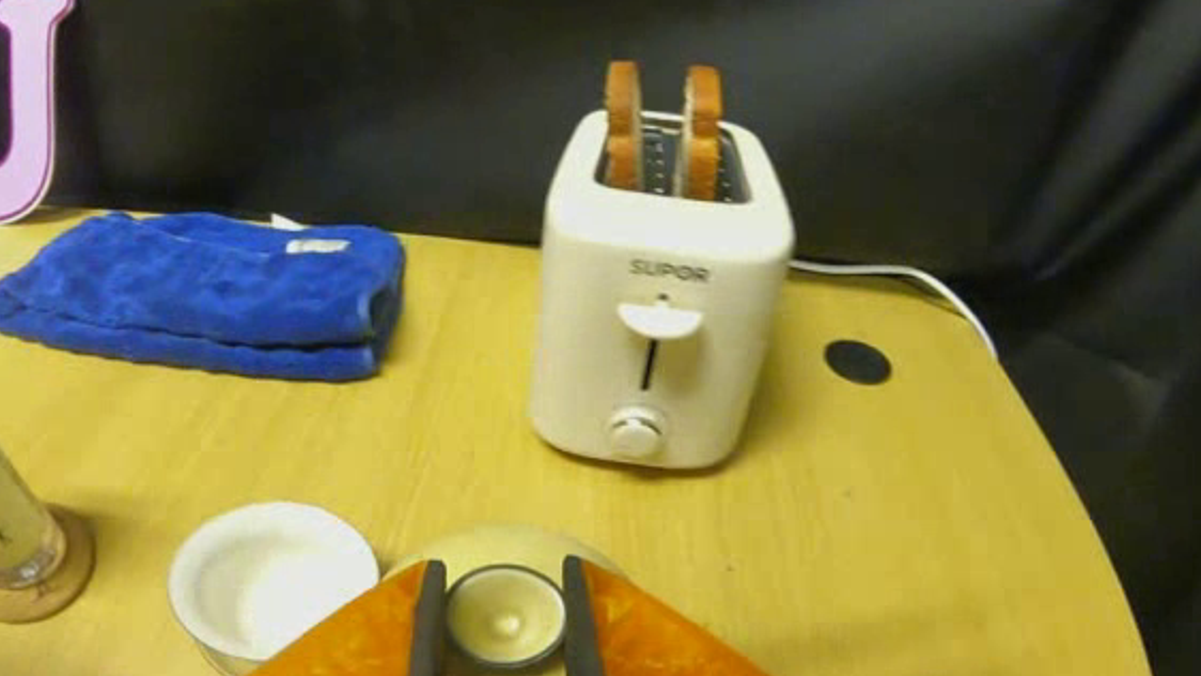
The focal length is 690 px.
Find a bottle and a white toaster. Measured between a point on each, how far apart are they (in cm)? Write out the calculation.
Bottle: pixel (20, 544), depth ≈ 24.9 cm
White toaster: pixel (654, 259), depth ≈ 30.5 cm
Gap across the image ≈ 34.3 cm
Depth gap = 30.5 - 24.9 = 5.6 cm
Distance = sqrt(gap across the image^2 + depth gap^2) = sqrt(34.3^2 + 5.6^2) = 34.8 cm
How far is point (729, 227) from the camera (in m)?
0.311
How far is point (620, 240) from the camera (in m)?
0.308
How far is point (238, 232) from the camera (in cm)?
58.5
